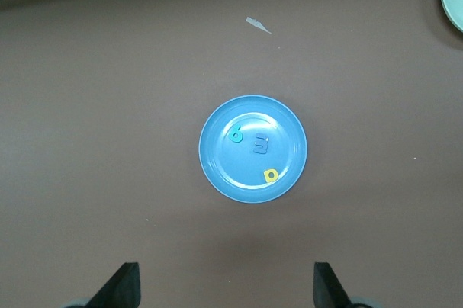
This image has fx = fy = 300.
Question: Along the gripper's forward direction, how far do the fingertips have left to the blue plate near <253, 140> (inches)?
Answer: 15.6 in

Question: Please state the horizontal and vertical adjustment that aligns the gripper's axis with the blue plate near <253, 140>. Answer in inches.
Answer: 0.9 in right, then 2.3 in up

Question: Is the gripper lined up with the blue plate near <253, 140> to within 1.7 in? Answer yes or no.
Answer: No

